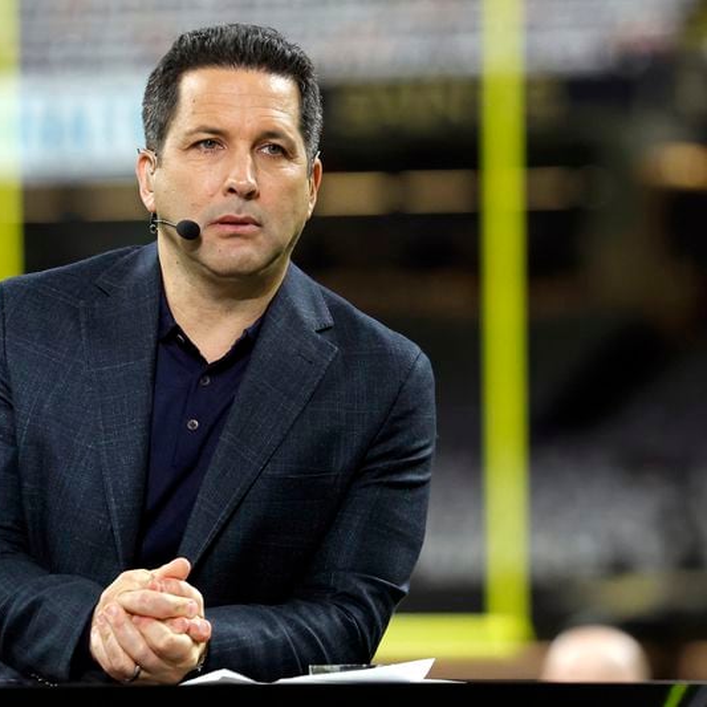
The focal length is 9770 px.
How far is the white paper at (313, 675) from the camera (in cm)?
883.7
